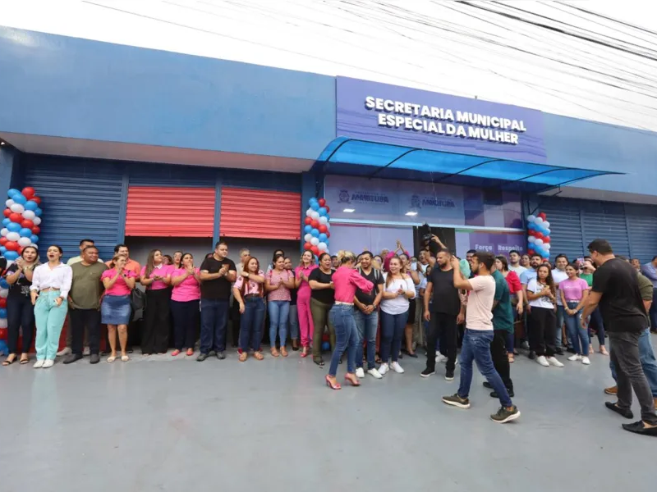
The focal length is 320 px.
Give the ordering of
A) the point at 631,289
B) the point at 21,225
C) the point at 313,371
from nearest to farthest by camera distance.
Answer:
1. the point at 631,289
2. the point at 313,371
3. the point at 21,225

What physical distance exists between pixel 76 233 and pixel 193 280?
2639 mm

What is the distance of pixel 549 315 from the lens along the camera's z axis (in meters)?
4.81

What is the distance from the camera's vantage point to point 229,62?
5930mm

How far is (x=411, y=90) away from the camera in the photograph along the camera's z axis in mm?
6957

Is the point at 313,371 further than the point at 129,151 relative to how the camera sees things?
No

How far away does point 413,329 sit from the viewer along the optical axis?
17.7 feet

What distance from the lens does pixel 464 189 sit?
7.56 metres

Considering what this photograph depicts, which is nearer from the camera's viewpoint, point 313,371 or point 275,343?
point 313,371

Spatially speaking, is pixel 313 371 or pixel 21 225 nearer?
pixel 313 371

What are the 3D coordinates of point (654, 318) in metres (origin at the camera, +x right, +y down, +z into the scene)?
(7.16, 1.60, 6.85)

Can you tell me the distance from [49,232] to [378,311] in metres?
5.89

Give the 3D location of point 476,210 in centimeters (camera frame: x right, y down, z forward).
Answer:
(359, -86, 758)

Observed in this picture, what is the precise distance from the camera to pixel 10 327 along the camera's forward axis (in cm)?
446

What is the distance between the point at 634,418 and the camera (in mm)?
2925

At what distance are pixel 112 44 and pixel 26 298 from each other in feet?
14.2

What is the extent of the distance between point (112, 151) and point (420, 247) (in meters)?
6.32

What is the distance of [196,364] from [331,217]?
12.1 feet

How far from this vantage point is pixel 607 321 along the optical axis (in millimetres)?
2951

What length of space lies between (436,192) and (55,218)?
25.1ft

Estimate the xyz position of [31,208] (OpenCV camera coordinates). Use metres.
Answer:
(-4.92, -0.62, 5.29)

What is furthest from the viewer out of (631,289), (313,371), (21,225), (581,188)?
(581,188)

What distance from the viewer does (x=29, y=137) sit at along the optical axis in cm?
509
